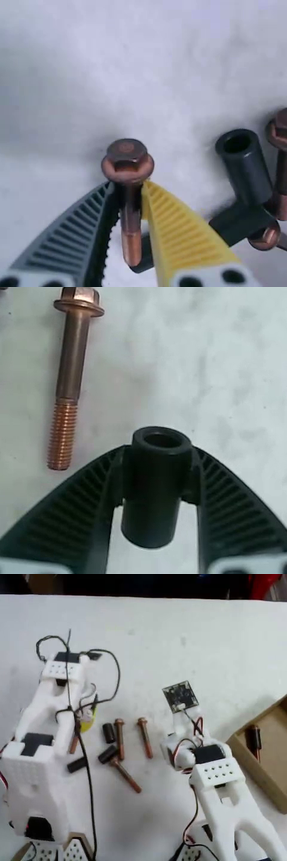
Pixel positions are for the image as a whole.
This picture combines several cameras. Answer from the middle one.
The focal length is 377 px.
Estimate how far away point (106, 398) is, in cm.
15.8
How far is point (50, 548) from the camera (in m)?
0.083
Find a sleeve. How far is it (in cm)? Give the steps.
Position in the image: (155, 497)
Endpoints: (134, 543), (169, 429)
Span in pixels = √((169 - 134)² + (543 - 429)²) = 119 px
Physical span ≈ 4.0 cm
Distance = focal length × physical span / span in pixels = 377 × 4.0 / 119 = 12.7 cm
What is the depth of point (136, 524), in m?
0.125
